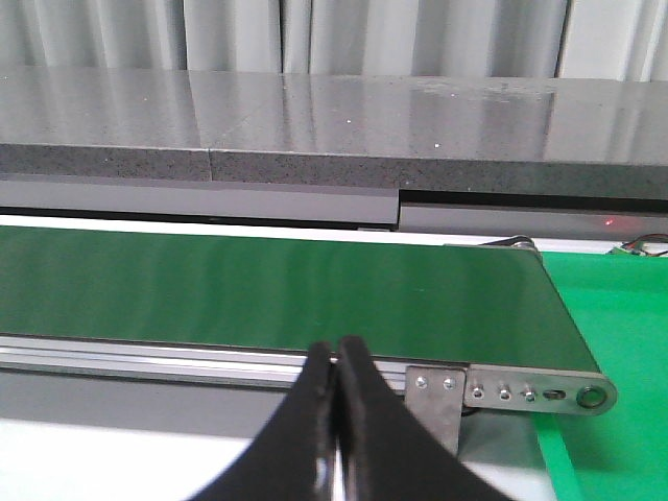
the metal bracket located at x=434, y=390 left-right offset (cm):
6 to the right
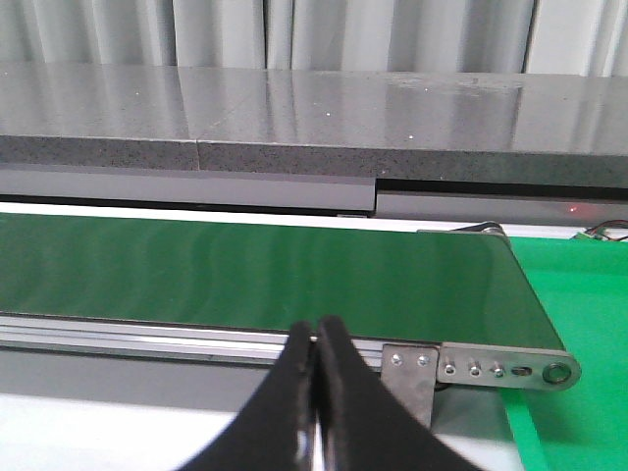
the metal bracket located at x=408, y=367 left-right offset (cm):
6 to the right
